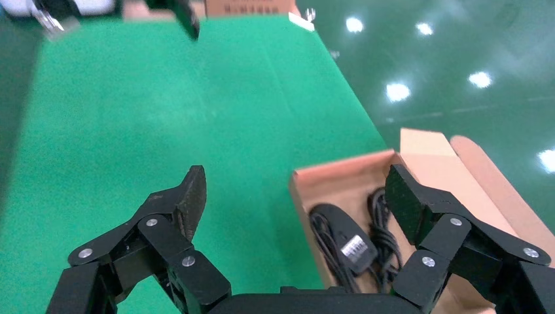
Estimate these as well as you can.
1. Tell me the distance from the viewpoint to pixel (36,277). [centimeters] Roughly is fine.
33 centimeters
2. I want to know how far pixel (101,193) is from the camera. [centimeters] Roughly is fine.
41 centimeters
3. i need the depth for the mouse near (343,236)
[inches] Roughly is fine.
15 inches
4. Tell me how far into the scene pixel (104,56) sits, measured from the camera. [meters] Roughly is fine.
0.57 meters
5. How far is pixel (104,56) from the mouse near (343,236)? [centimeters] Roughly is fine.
57 centimeters
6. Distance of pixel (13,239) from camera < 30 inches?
Yes
